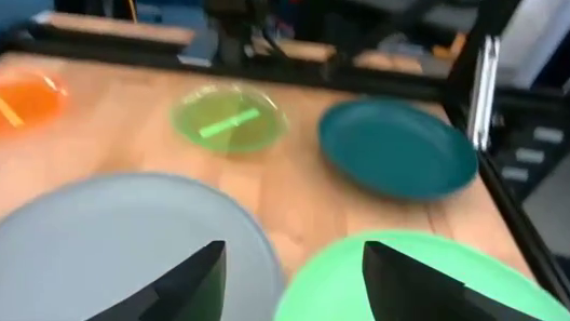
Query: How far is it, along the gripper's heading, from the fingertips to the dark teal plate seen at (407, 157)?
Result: Around 0.340 m to go.
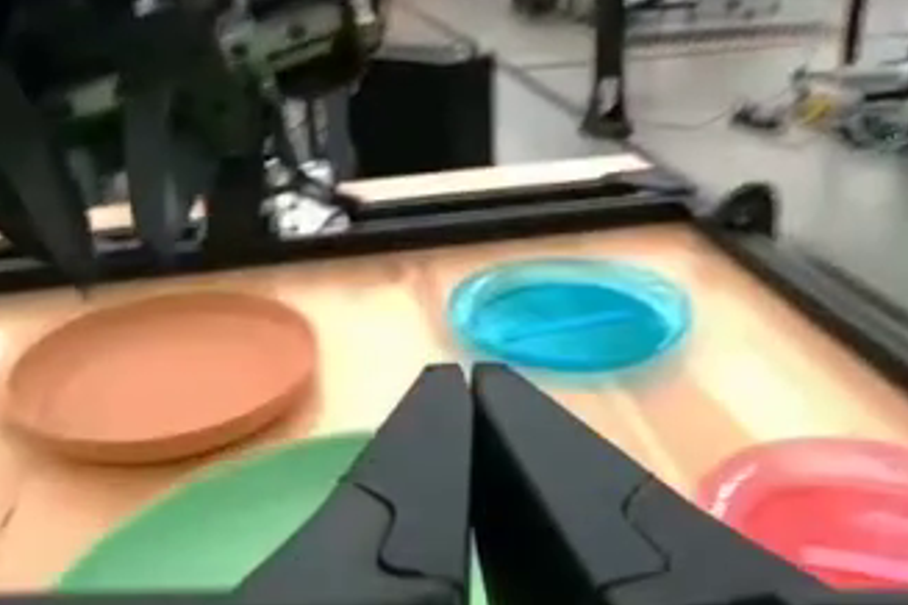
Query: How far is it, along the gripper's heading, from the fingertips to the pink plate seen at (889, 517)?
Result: Around 0.249 m to go.
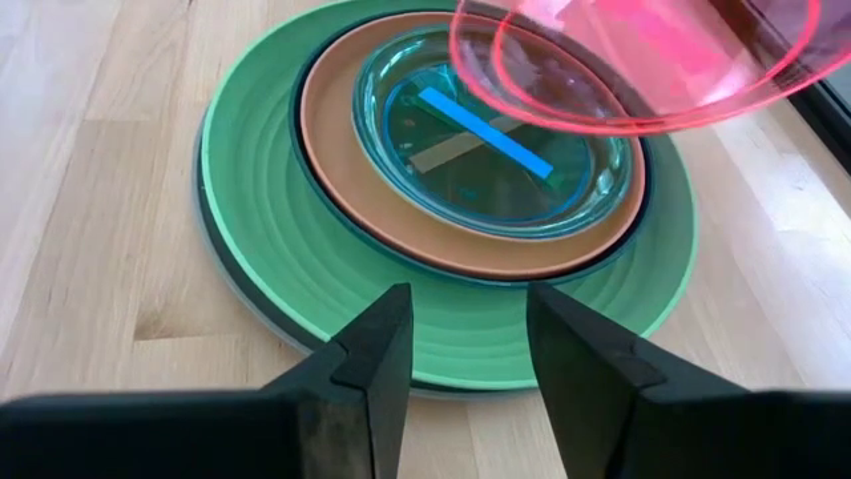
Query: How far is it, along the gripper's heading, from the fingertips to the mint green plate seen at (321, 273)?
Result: Around 0.079 m to go.
